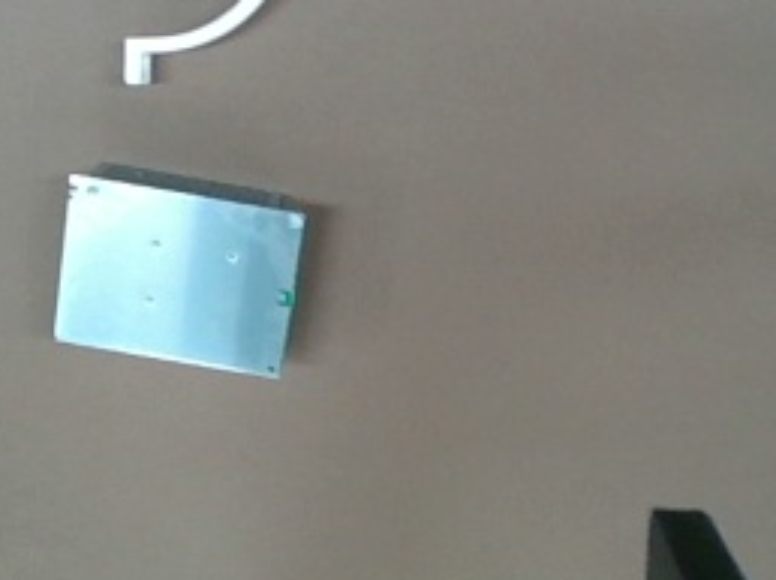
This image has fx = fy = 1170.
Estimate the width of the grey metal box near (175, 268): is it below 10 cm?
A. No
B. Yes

A

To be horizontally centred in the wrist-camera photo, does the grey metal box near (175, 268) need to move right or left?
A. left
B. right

B

